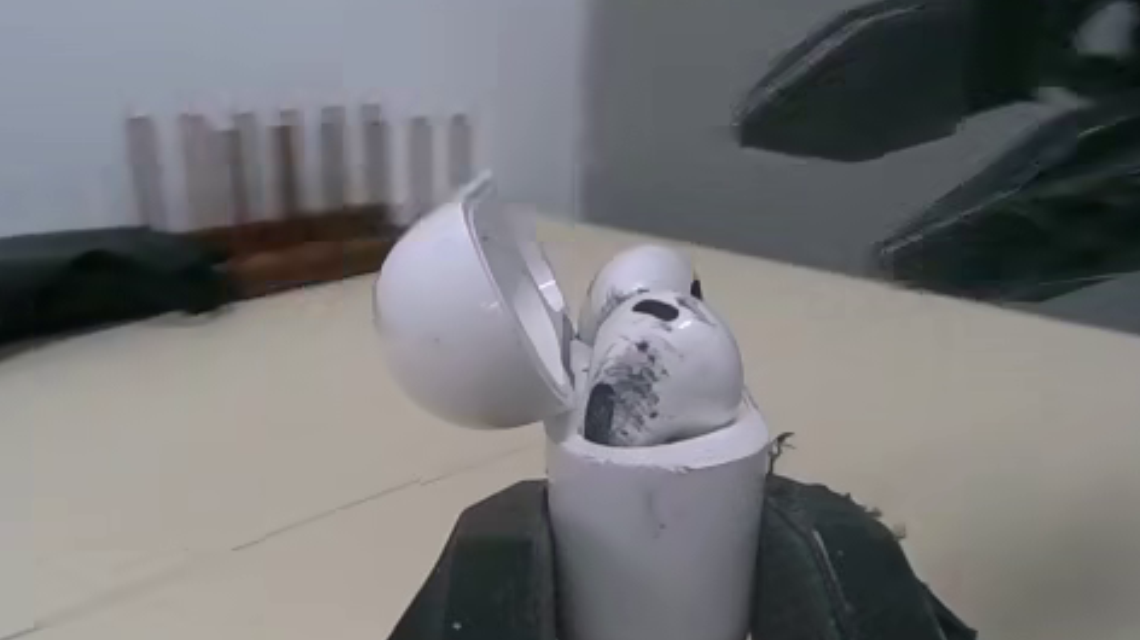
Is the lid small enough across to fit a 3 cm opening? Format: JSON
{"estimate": true}

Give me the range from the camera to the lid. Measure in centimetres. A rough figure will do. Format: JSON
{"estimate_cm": 8}

